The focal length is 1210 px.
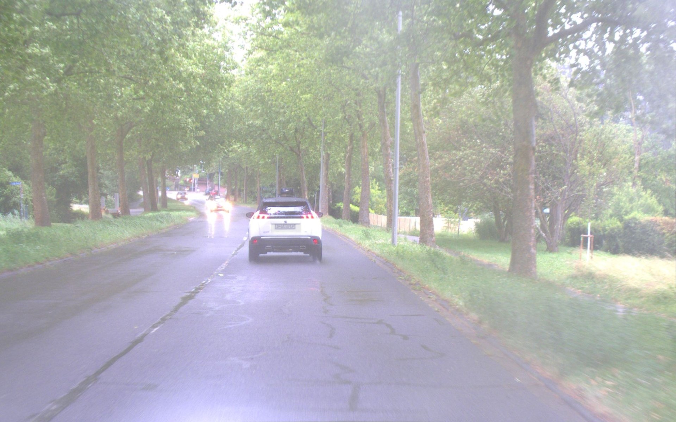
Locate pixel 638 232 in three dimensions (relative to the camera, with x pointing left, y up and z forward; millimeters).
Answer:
(-17120, -1449, 68319)

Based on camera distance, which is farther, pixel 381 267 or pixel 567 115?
pixel 567 115

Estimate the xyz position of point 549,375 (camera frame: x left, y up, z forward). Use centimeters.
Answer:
(-188, -147, 1056)

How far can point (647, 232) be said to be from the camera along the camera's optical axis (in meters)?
67.1

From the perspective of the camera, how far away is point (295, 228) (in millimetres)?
27711

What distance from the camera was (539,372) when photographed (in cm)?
1093

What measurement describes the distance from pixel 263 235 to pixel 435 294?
27.7ft

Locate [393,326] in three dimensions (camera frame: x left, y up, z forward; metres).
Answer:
(-0.72, -1.48, 14.97)

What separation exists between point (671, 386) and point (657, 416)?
146 cm

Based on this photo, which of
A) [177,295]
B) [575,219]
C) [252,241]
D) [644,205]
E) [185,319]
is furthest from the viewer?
[644,205]

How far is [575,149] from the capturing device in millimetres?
62553

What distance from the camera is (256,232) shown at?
92.2 ft

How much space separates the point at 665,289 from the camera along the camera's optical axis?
3370 cm

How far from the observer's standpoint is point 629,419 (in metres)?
8.14

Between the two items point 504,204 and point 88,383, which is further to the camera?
point 504,204

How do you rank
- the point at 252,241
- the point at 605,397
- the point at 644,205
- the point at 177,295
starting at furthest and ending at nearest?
the point at 644,205 → the point at 252,241 → the point at 177,295 → the point at 605,397

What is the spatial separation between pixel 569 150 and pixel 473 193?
24.0 ft

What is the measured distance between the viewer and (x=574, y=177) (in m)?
65.8

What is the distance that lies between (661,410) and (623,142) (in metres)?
56.6

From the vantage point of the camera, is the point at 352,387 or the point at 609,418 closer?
the point at 609,418

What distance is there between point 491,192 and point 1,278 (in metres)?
50.5

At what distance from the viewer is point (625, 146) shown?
65.2 meters

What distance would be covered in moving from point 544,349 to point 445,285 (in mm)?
9091
